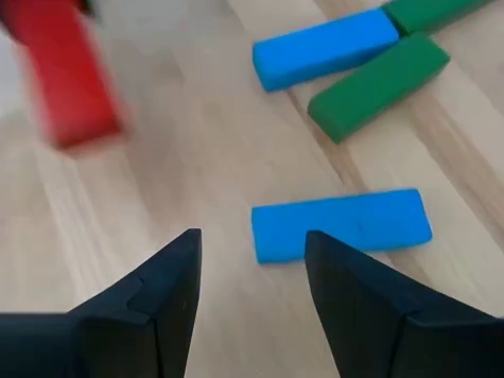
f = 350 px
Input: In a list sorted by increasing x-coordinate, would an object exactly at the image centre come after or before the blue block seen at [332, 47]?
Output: Before
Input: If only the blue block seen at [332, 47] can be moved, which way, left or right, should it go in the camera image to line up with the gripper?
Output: Left
